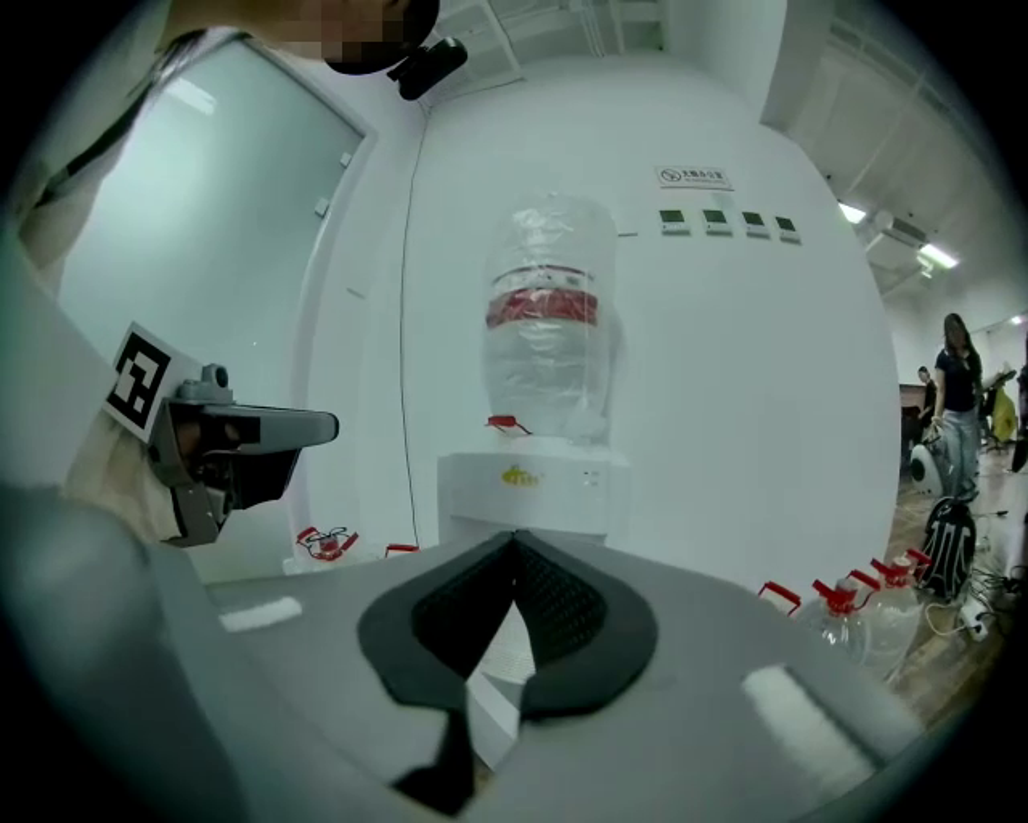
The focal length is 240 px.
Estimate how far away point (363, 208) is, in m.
0.828
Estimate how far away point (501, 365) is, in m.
0.416
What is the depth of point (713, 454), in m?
0.491
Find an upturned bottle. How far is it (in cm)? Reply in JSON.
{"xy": [550, 320], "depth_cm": 38.5}
